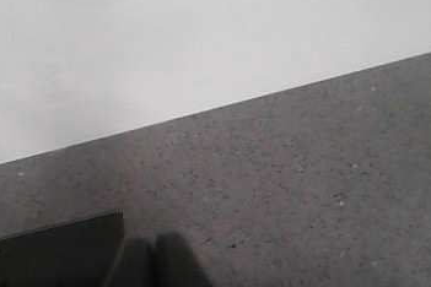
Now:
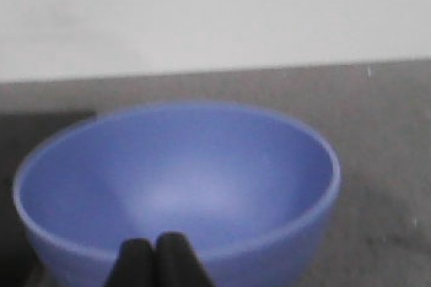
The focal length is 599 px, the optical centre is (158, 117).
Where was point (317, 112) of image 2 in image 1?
[335, 174]
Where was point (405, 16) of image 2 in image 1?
[405, 23]
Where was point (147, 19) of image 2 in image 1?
[138, 78]
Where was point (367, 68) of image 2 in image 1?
[371, 83]
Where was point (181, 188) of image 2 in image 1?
out of view
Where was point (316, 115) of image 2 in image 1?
[335, 182]
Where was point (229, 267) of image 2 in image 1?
out of view
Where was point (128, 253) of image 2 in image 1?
on the gripper
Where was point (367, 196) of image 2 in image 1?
out of view
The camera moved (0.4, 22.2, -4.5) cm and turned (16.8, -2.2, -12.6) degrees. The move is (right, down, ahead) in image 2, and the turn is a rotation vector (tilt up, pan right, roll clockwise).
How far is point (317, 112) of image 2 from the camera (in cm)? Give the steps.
Same point in image 1: (335, 174)
Lens distortion: small
Without the rotation = (335, 174) rotated by (-16.8, 2.2, 12.6) degrees = (338, 408)
Parallax in y = 408 - 112 = 296 px
Pixels from centre = 408 - 117 = 291 px
Depth = (focal length * move down - pixels from centre * move ahead) / parallax = (599 * 22.2 - 291 * (-4.5)) / 296 = (13297.8 - (-1309.5)) / 296 = 14607.3 / 296 = 49.3 cm
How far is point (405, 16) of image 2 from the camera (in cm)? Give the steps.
Same point in image 1: (405, 23)
Lens distortion: small
Without the rotation = (405, 23) rotated by (-16.8, 2.2, 12.6) degrees = (431, 259)
Parallax in y = 259 - 16 = 243 px
Pixels from centre = 259 - 117 = 142 px
Depth = (focal length * move down - pixels from centre * move ahead) / parallax = (599 * 22.2 - 142 * (-4.5)) / 243 = (13297.8 - (-639)) / 243 = 13936.8 / 243 = 57.4 cm
